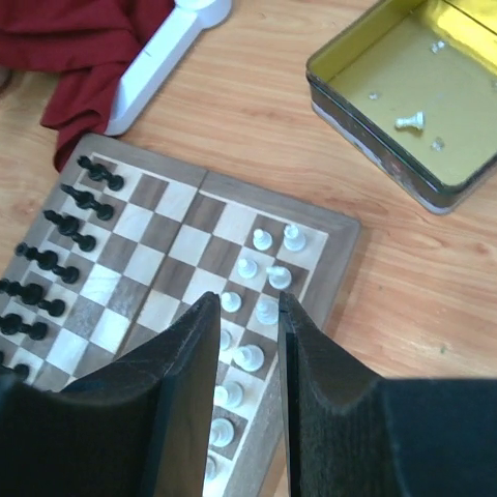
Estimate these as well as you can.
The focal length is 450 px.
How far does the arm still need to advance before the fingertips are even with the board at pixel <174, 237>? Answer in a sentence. It's 0.173 meters.
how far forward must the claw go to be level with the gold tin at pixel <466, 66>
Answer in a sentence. It's 0.309 meters.
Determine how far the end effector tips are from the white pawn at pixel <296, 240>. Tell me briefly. Around 0.207 meters, I'd say.
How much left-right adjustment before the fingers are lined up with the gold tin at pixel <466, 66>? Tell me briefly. 0.189 meters to the right, roughly.
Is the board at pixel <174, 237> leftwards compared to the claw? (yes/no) yes
